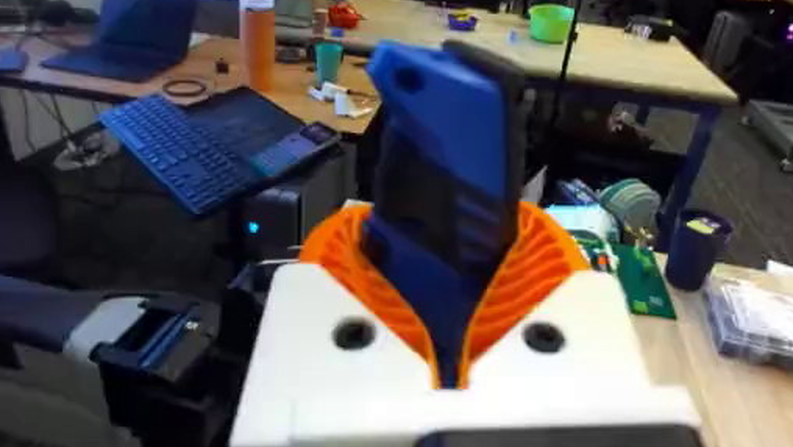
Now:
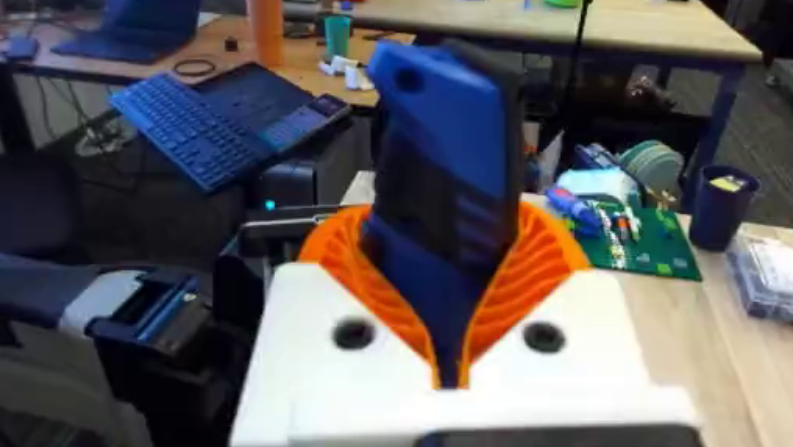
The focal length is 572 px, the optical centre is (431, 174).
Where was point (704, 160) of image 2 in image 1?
[680, 198]
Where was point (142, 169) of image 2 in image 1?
[122, 185]
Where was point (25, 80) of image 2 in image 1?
[9, 93]
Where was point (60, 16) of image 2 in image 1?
[50, 31]
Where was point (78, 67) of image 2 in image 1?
[66, 83]
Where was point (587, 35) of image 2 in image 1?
[571, 70]
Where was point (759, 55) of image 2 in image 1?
[734, 96]
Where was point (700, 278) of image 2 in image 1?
[674, 317]
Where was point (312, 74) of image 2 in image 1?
[303, 100]
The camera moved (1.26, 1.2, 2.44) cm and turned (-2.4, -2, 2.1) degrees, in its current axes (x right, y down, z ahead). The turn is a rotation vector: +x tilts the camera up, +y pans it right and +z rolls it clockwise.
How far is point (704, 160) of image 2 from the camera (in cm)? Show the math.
Same point in image 1: (680, 198)
Lens distortion: small
Without the rotation = (680, 198) rotated by (2.4, 2, -2.1) degrees = (704, 165)
Disparity in y = 165 - 160 = 5 px, too small to triangulate
Depth by eye ≈ 218.2 cm
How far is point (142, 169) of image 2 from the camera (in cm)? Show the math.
Same point in image 1: (122, 185)
Lens distortion: small
Without the rotation = (122, 185) rotated by (2.4, 2, -2.1) degrees = (148, 172)
Disparity in x = 148 - 142 = 6 px, too small to triangulate
Depth by eye ≈ 265.7 cm
